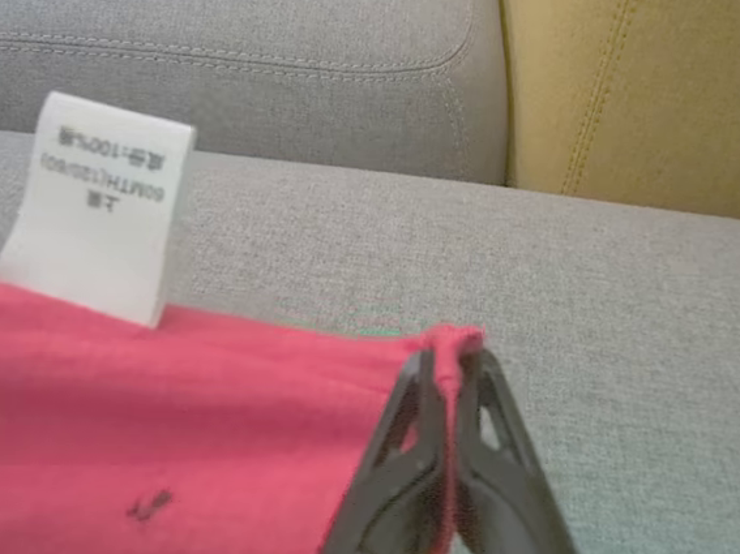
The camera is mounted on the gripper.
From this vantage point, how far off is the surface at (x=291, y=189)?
about 0.256 meters
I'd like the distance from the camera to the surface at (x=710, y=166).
about 0.338 meters
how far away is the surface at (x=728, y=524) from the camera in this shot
about 0.145 meters
